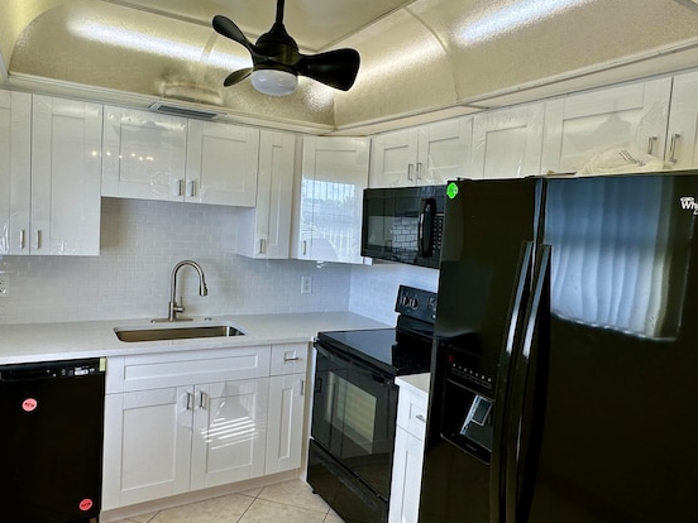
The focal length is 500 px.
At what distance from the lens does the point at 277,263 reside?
11.8 ft

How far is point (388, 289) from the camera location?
348 centimetres

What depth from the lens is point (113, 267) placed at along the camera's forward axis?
3032mm

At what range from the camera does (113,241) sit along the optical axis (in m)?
3.02

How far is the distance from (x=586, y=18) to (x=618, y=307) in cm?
115

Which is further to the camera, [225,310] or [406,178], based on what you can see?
[225,310]

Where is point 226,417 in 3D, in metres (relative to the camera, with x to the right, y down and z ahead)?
(-0.69, 0.88, 2.82)

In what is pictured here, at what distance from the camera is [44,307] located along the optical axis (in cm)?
285

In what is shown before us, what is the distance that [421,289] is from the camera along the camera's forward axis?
3.00 meters

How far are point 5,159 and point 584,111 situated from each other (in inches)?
104

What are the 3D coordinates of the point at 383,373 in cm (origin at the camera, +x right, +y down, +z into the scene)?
(16, 53, 239)

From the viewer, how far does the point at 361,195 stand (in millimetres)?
3198

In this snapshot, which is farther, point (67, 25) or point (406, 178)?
point (406, 178)

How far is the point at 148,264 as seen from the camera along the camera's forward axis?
3.13m

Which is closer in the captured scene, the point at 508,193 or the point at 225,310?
the point at 508,193

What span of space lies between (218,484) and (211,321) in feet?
3.20

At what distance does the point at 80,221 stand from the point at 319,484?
198 centimetres

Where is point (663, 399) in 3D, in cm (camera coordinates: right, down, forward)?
(70, 31, 114)

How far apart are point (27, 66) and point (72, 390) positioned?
1.53 meters

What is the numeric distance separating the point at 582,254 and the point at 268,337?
1.97 m

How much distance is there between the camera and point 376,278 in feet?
11.8

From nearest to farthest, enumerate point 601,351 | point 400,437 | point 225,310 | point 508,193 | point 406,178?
point 601,351, point 508,193, point 400,437, point 406,178, point 225,310

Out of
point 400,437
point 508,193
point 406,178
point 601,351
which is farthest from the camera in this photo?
point 406,178
